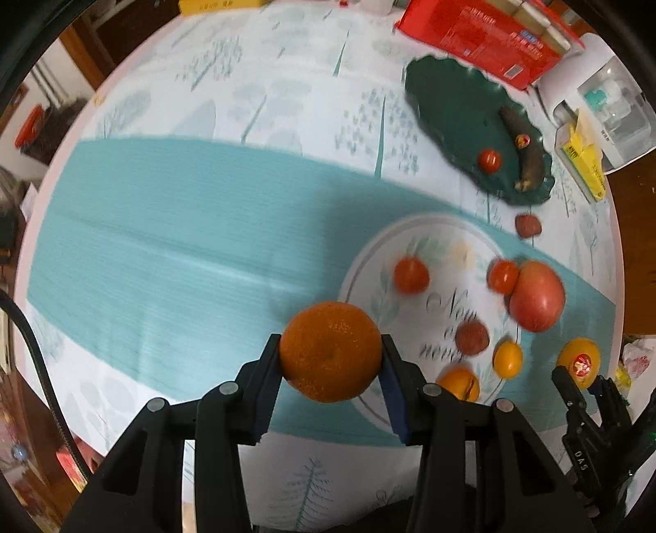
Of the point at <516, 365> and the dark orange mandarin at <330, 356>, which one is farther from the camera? the point at <516, 365>
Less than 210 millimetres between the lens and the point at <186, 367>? yep
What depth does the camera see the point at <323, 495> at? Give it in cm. 15.8 centimetres
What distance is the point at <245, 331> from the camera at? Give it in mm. 171 millimetres
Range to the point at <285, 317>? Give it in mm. 176 millimetres
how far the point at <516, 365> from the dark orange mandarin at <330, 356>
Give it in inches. 7.4 inches
